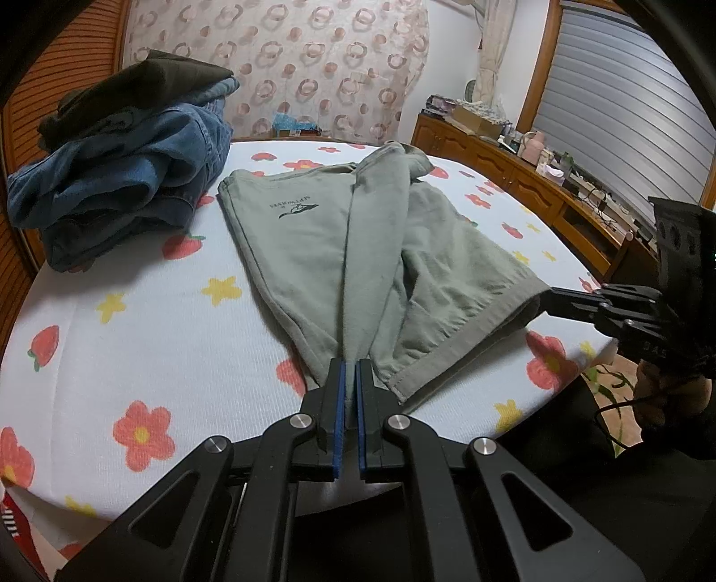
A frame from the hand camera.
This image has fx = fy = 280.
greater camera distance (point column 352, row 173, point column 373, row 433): point column 352, row 173
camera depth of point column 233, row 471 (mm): 60
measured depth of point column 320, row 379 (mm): 125
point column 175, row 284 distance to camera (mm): 150
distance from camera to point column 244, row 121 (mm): 1583
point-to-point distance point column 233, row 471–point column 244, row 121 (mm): 2163
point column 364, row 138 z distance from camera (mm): 1908
